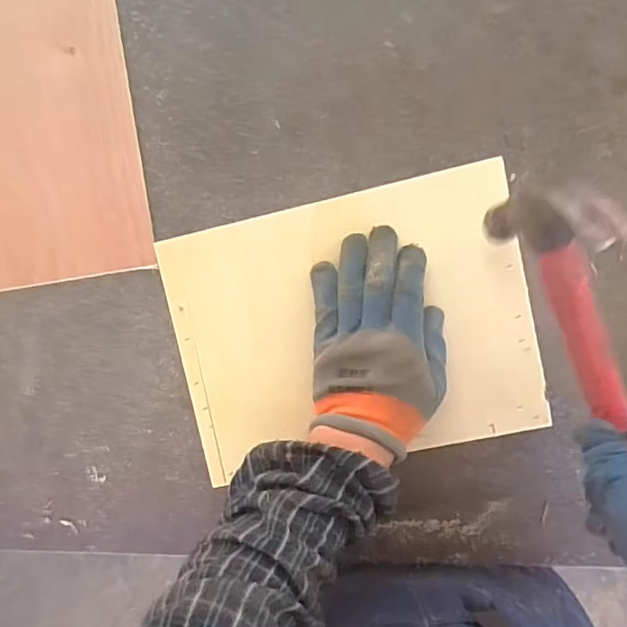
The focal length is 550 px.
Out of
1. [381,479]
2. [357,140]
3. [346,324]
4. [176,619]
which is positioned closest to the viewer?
[176,619]

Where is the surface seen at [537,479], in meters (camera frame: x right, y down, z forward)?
(0.205, 0.153, 0.507)

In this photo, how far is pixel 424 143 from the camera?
50.4 centimetres

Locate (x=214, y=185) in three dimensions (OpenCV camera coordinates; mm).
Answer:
(-92, -117, 511)

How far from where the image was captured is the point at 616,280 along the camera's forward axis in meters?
0.502

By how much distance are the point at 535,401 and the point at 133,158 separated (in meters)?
0.419

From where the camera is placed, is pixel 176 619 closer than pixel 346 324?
Yes

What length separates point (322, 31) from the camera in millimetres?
508

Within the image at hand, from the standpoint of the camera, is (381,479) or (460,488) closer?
(381,479)

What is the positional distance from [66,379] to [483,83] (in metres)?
0.465

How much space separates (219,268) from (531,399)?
0.955 feet

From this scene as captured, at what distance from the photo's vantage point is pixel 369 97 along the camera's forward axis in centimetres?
50.6

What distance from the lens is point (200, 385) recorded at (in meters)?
0.486

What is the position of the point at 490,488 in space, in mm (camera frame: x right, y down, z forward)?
(165, 166, 514)

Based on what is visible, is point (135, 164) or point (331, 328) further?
point (135, 164)

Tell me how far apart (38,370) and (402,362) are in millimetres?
359

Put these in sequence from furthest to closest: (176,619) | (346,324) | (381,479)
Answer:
1. (346,324)
2. (381,479)
3. (176,619)

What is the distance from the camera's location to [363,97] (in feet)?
1.660

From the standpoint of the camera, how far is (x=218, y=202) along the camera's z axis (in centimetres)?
51.1

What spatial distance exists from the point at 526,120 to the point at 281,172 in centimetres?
21.4

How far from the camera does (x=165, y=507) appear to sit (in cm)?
52.4

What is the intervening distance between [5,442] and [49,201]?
9.69 inches

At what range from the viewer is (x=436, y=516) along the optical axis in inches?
20.21
